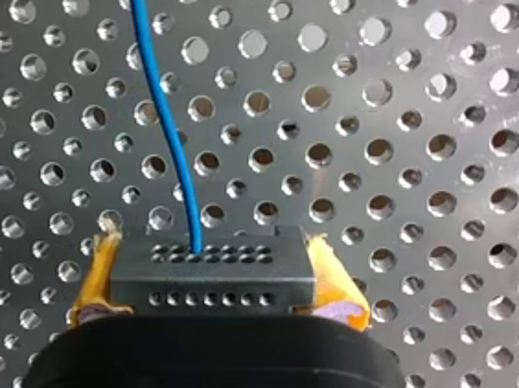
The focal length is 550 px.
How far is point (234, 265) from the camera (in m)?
0.121
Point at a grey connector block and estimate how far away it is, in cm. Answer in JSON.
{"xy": [251, 276], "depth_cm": 11.7}
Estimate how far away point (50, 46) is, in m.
0.199
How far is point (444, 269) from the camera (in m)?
0.199
